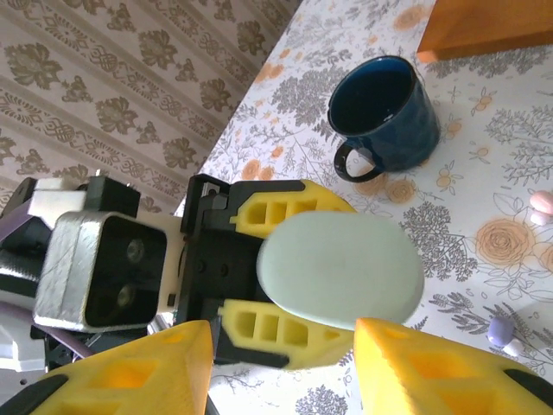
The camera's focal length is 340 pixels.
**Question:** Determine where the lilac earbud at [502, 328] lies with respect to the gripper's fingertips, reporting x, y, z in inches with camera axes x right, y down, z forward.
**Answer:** (6.3, 2.0, 5.8)

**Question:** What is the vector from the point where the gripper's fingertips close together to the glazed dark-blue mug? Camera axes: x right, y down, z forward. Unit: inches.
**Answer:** (4.5, -5.7, 11.1)

